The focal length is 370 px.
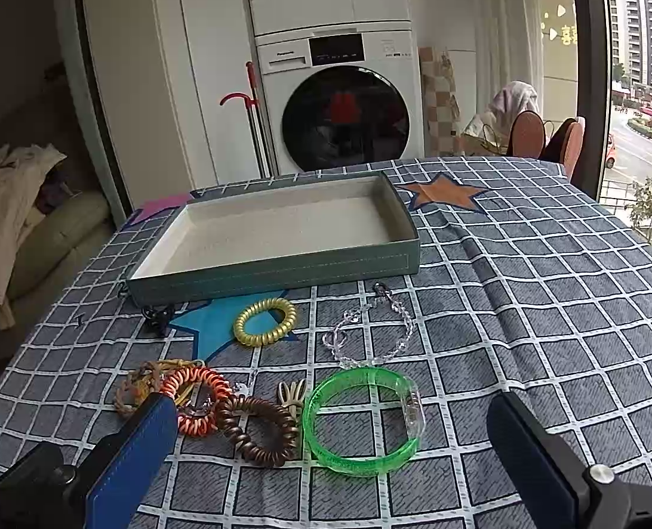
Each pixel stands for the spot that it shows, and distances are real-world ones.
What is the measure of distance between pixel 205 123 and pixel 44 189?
684mm

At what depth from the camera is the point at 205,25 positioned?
3.750 feet

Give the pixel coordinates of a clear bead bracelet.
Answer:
[371, 332]

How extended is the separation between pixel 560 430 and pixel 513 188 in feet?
1.346

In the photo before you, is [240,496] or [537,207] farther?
[537,207]

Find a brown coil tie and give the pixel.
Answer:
(256, 430)

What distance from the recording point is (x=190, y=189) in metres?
1.182

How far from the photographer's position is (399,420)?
0.207 metres

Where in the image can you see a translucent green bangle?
(361, 421)

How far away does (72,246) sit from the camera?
933 millimetres

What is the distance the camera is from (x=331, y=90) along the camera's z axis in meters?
1.282

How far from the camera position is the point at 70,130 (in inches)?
42.91

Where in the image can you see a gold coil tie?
(265, 321)

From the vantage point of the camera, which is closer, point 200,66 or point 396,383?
point 396,383

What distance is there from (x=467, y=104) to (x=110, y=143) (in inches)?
56.15

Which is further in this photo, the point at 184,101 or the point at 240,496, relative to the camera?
the point at 184,101

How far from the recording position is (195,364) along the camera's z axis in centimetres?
26.0

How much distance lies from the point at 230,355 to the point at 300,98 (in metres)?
1.239

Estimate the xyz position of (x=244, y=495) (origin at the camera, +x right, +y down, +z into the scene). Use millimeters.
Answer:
(-46, 128, 172)

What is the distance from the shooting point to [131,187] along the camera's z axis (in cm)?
115.6

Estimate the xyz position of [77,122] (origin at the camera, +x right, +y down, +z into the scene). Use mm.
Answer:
(-934, -556, 1082)

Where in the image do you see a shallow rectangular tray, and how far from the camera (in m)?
(280, 269), 0.328 m
